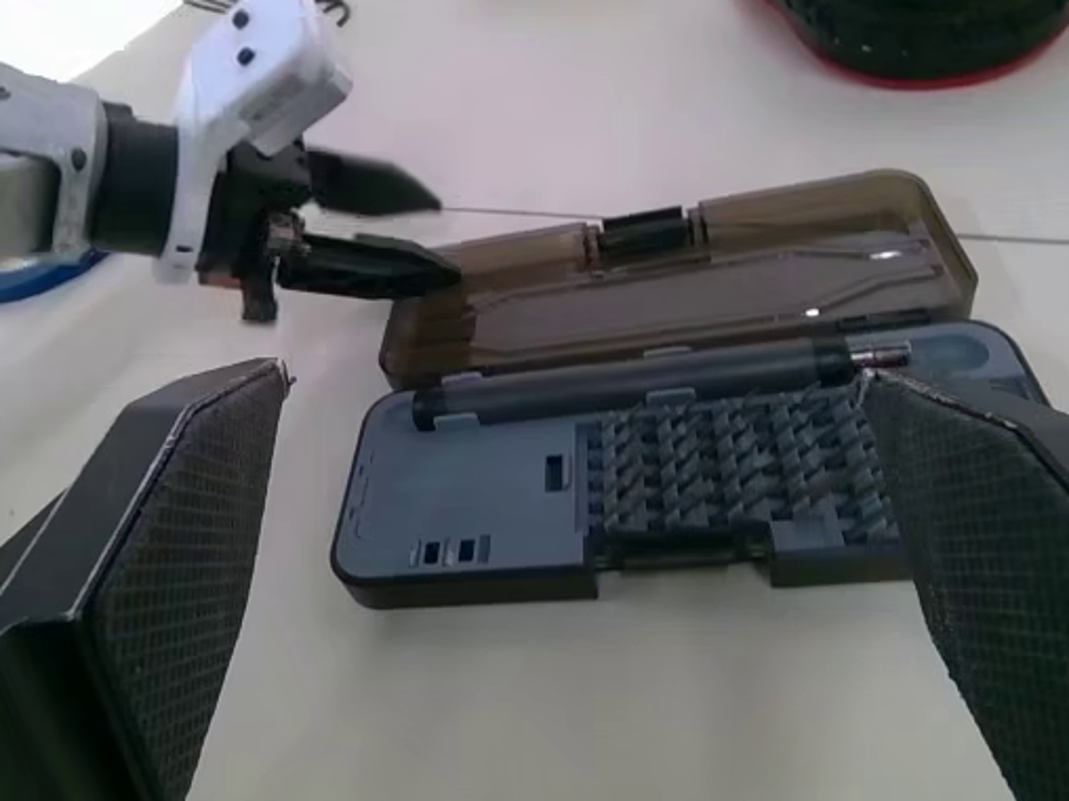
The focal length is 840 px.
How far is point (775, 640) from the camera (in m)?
0.212
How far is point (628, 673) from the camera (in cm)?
21.6
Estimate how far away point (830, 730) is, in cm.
19.2
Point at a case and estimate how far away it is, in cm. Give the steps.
Pixel: (468, 505)
Endpoints: (369, 413), (1026, 364)
Span in the image = √((1026 − 369)² + (413 − 364)²) = 659 px
Physical span ≈ 20.5 cm
Depth = focal length × physical span / span in the image = 840 × 20.5 / 659 = 26.1 cm
